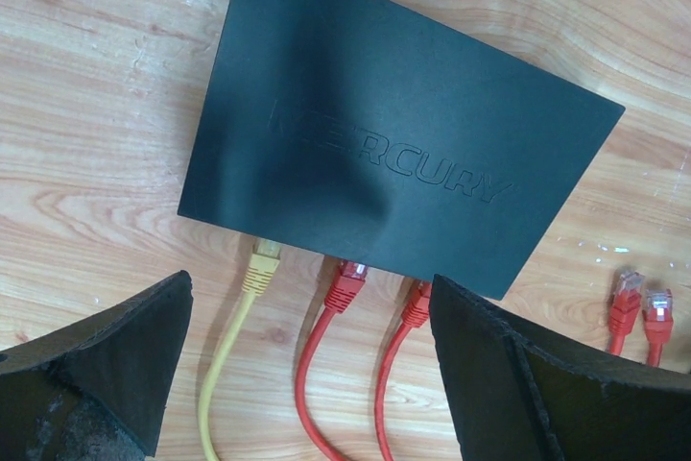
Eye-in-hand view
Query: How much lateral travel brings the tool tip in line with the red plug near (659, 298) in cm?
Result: right by 20.0 cm
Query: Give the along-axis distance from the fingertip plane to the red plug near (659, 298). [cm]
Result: 3.9 cm
